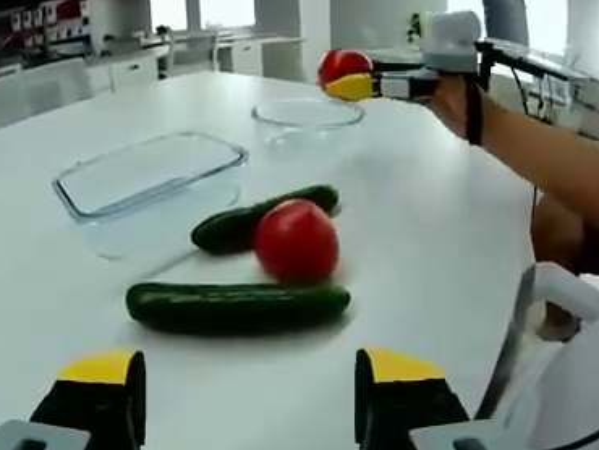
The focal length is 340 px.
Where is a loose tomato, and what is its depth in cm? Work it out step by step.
Position in the image: (297, 241)
Endpoints: (254, 241), (339, 241)
Size in pixels = 339 - 254 = 85 px
Real size ≈ 6.5 cm
Distance from the camera = focal length · real size / size in pixels = 340 · 6.5 / 85 = 26.0 cm
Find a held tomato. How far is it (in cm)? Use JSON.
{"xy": [344, 65], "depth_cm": 39.1}
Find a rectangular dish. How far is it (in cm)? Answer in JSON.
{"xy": [151, 174], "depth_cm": 42.1}
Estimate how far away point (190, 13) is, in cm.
591.6
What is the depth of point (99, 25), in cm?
592.7
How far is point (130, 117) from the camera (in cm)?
76.8
